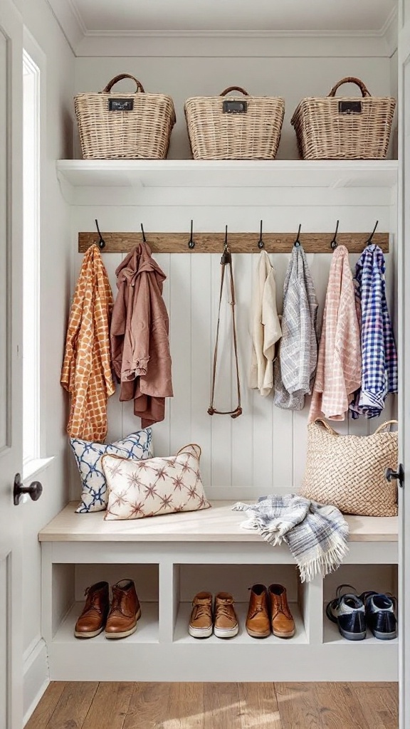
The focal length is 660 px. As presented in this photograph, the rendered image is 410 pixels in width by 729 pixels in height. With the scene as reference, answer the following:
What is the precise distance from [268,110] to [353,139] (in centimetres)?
36

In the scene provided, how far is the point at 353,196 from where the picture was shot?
9.81 feet

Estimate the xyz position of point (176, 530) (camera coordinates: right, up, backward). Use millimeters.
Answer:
(-106, -622, -2500)

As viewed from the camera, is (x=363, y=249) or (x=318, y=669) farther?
(x=363, y=249)

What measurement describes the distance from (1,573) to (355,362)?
1.82 meters

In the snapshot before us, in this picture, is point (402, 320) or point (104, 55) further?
point (104, 55)

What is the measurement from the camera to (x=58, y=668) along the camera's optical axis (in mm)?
2471

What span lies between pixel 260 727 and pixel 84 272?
6.16 feet

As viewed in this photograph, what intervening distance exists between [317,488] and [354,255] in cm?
106

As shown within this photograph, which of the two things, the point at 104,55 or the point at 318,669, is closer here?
the point at 318,669

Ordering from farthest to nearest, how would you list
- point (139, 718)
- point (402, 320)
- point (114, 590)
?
point (114, 590)
point (139, 718)
point (402, 320)

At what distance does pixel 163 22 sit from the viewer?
9.38ft

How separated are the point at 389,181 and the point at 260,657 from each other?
2017 millimetres

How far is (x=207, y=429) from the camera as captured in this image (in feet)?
9.92

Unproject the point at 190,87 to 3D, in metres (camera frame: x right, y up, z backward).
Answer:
(-0.07, 1.25, -3.00)

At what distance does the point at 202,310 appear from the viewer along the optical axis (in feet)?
9.89

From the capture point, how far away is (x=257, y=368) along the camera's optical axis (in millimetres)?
2924

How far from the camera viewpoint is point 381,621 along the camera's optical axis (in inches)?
99.7

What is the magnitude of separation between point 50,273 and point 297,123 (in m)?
1.22

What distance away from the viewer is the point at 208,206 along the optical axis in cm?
299

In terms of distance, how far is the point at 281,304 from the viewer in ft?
9.80

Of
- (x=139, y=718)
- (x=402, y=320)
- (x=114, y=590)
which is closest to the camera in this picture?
(x=402, y=320)

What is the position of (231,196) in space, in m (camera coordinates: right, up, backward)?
(0.12, 0.75, -2.99)
